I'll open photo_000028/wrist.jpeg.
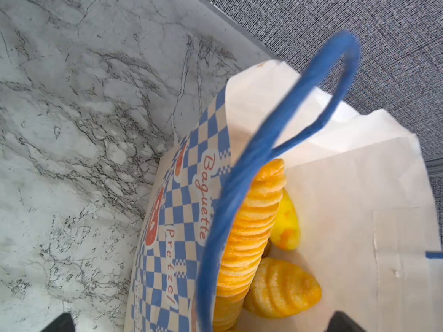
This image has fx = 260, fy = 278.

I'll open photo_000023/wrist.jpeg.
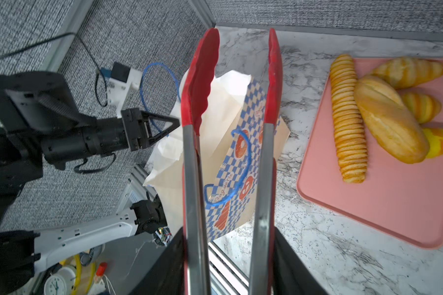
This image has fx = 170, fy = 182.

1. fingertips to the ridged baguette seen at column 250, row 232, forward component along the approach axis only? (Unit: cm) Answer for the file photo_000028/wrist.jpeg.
13.8 centimetres
